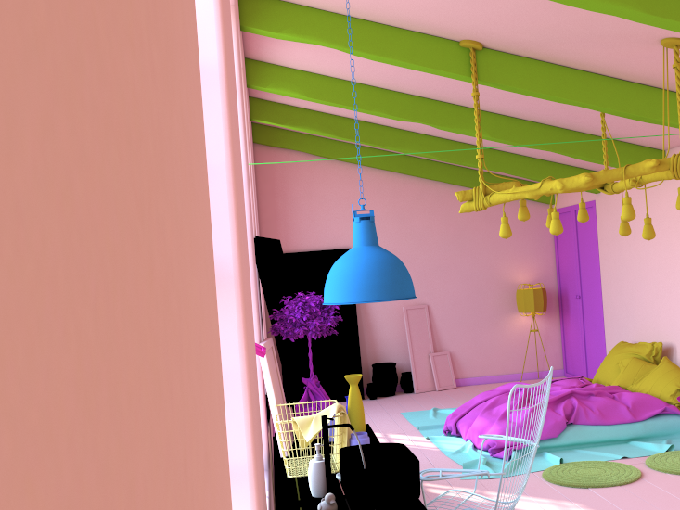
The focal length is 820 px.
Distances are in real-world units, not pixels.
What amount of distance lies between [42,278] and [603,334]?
11278mm

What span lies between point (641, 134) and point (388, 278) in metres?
5.16

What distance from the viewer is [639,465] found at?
7.01 meters

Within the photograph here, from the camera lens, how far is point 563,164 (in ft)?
35.0

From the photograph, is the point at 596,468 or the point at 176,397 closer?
the point at 176,397

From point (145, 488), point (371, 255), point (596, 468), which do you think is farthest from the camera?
point (596, 468)

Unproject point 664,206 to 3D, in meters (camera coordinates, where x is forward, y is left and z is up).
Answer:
(8.98, -3.60, 0.54)

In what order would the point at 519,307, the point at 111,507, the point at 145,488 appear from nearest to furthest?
1. the point at 111,507
2. the point at 145,488
3. the point at 519,307

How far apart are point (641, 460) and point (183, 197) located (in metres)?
7.23

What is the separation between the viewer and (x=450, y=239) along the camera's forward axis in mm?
12408

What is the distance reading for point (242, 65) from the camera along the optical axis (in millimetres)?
6774

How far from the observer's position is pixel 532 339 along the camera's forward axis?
1248 cm

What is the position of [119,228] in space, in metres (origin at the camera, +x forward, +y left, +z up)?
(0.43, 0.11, 0.01)

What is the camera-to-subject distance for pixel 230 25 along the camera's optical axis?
10.8ft

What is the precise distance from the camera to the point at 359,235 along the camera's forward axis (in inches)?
179

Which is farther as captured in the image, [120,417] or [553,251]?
[553,251]

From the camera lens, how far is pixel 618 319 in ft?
34.1

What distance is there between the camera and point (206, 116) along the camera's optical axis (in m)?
2.41

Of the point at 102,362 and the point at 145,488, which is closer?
the point at 102,362

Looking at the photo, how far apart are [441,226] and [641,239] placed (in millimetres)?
3476

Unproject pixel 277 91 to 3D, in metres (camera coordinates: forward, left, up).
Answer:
(8.56, 0.64, 1.69)

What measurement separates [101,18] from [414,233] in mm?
12011

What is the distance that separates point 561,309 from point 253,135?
210 inches
